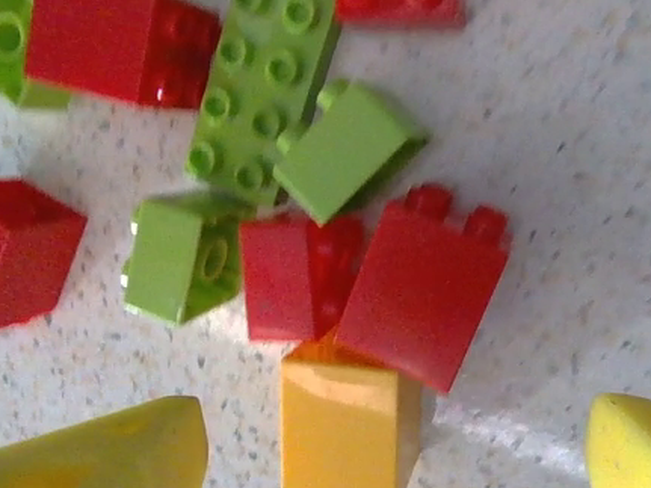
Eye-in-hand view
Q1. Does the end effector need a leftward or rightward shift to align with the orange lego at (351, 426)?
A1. left

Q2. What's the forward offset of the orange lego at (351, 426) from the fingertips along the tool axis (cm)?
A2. 4.2 centimetres

